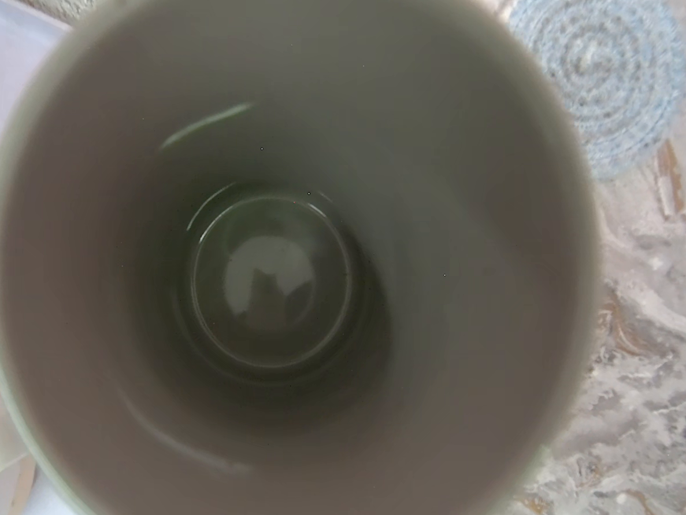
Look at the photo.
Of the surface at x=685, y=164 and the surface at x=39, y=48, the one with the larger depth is the surface at x=685, y=164.
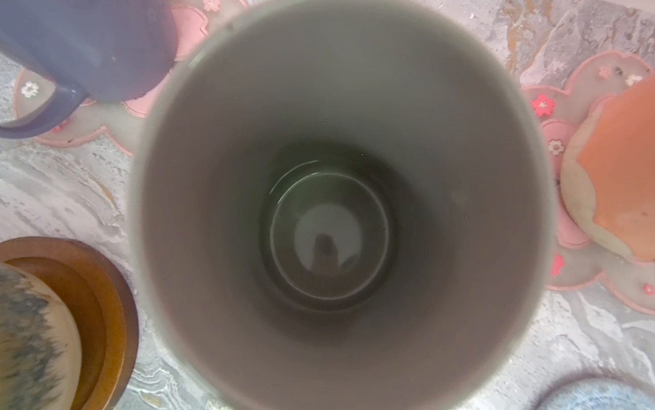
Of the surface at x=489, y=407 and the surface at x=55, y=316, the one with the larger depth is the surface at x=489, y=407.
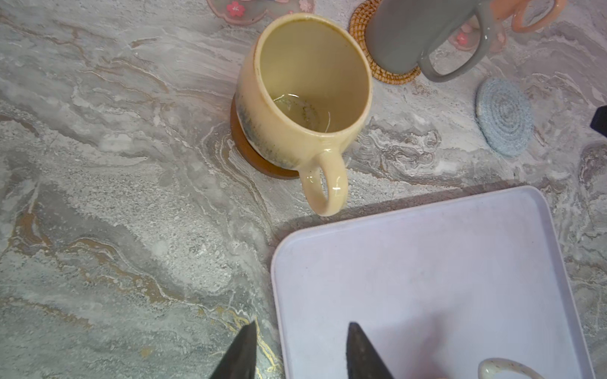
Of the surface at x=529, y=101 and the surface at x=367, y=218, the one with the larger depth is the surface at x=529, y=101.
